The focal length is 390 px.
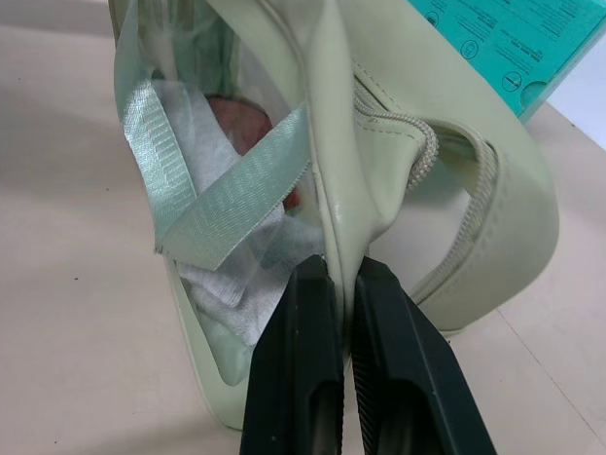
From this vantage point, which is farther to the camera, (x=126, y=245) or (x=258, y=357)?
(x=126, y=245)

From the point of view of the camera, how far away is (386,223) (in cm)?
9.1

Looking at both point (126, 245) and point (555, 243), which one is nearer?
point (555, 243)

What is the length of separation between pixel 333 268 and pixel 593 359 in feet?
0.910

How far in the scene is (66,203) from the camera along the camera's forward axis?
0.708ft

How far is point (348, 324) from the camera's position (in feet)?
0.259

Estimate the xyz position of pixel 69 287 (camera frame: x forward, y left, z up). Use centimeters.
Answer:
(18.8, 11.7, -3.0)

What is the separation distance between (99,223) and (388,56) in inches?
7.12

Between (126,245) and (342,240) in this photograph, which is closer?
(342,240)

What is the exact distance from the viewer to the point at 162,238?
0.142 meters

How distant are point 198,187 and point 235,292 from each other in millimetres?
48

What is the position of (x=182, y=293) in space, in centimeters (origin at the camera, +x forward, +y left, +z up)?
(19.9, 6.3, -3.5)

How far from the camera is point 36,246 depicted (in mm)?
196

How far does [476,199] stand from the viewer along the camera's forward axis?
0.089 metres

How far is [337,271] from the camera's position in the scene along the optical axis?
0.080 metres

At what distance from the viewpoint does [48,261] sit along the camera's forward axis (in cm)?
19.2

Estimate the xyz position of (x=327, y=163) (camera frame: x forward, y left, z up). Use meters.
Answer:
(0.089, -0.006, 0.015)

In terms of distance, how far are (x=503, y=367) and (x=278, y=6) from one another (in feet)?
0.785

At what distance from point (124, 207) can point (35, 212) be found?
0.045 meters

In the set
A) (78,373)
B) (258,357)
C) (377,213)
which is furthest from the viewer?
(78,373)

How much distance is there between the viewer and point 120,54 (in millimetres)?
172

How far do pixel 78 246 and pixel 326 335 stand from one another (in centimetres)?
18.5

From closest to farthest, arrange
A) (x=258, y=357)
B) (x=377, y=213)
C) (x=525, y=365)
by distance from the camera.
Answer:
(x=258, y=357) < (x=377, y=213) < (x=525, y=365)
